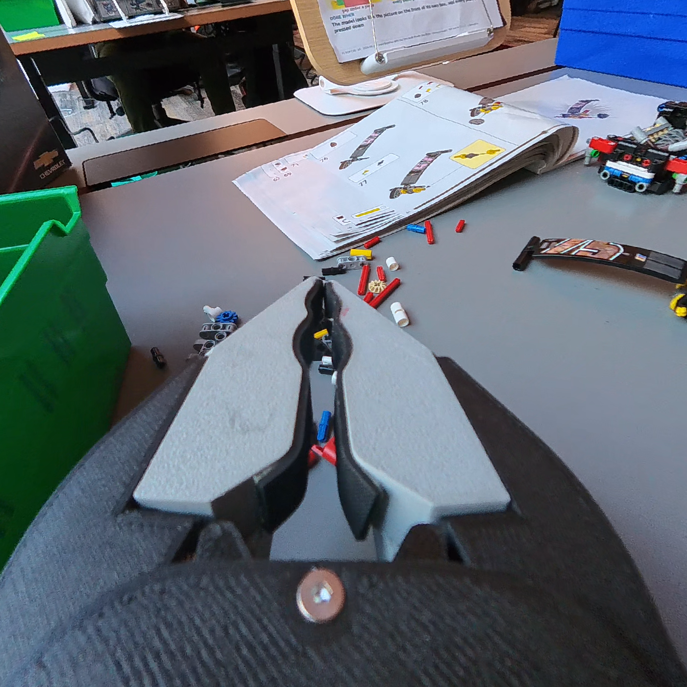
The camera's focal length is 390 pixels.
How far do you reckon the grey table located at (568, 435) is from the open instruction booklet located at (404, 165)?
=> About 29 cm
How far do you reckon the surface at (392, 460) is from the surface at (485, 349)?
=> About 18 cm
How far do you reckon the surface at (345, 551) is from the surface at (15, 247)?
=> About 22 cm
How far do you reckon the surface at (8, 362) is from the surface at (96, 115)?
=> About 383 cm
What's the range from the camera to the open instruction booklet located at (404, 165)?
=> About 38 cm
